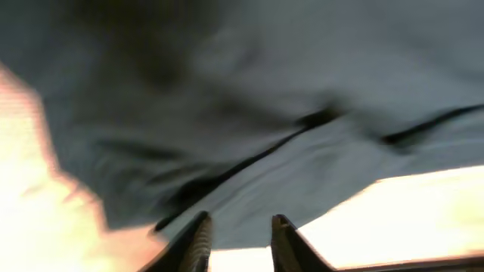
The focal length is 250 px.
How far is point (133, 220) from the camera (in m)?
0.23
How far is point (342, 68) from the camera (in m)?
0.16
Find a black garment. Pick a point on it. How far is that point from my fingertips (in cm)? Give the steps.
Where the fingertips would meet: pixel (240, 223), depth ~ 9.5 cm
Black garment: pixel (178, 83), depth ~ 15.2 cm
Ahead = object depth - fingertip depth = 15.2 - 9.5 = 5.7 cm
Right of the fingertips ~ -3.9 cm
Down from the fingertips ~ -6.7 cm
Straight-line distance = sqrt(ahead**2 + right**2 + down**2) = sqrt(5.7**2 + (-3.9)**2 + (-6.7)**2) = 9.6 cm
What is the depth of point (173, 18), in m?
0.13
